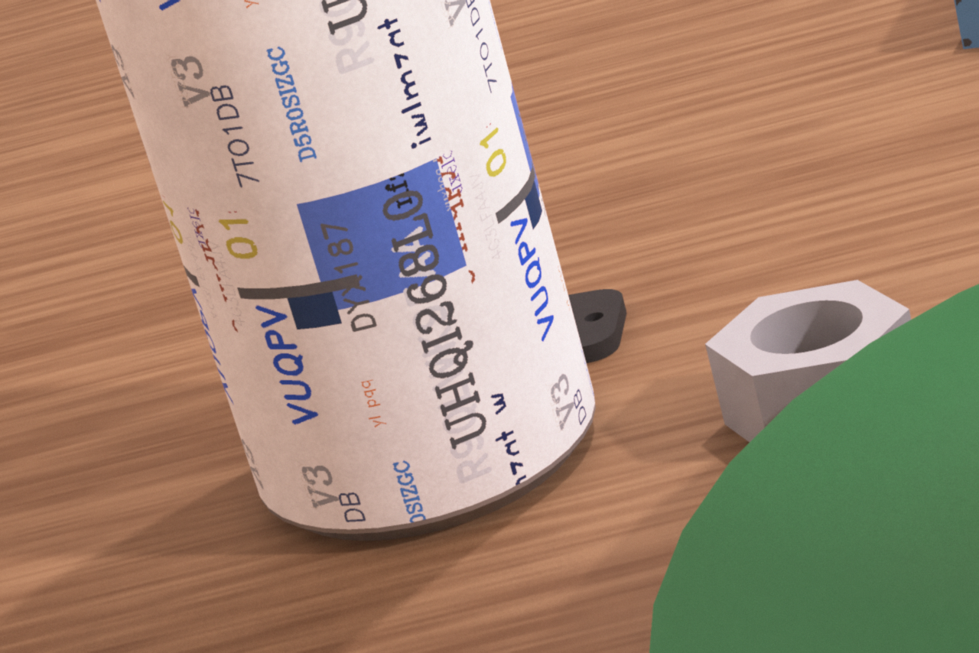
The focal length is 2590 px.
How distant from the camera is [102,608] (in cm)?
47.3

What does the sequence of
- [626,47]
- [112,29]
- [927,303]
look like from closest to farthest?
[112,29] < [927,303] < [626,47]

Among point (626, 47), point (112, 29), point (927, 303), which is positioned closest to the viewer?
point (112, 29)

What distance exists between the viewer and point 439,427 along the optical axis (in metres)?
0.455

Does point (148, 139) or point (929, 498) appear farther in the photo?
point (148, 139)

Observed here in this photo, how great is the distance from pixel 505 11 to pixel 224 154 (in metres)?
0.311

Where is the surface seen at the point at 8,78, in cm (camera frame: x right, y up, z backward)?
(-14.9, 7.7, -80.5)

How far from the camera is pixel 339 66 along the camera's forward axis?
1.403 feet

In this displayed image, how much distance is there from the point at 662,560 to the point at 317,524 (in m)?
0.068

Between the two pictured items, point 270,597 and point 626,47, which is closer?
point 270,597

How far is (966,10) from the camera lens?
2.013ft

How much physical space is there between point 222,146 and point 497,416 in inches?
2.73

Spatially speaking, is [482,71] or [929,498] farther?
[482,71]

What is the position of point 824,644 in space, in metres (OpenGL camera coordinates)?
(0.049, -0.046, -0.377)

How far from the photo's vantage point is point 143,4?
430mm

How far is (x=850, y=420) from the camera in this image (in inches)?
16.79

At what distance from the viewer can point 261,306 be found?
1.473ft

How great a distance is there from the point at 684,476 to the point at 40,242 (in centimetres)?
25.3

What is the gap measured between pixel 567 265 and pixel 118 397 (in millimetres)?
101

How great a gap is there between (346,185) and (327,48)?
0.024 meters

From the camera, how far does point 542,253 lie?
46.5 centimetres

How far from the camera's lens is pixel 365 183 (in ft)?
1.430

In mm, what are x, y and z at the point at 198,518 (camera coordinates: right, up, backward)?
(-56, -37, -496)
